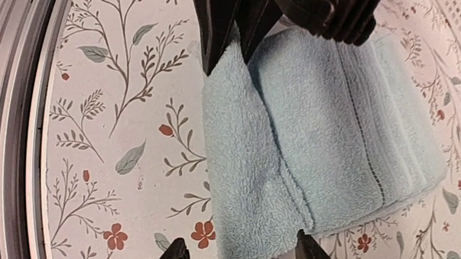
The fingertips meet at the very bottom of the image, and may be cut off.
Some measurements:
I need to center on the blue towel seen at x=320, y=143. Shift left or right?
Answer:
right
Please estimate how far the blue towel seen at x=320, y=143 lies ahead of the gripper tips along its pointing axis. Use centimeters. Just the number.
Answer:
9.2
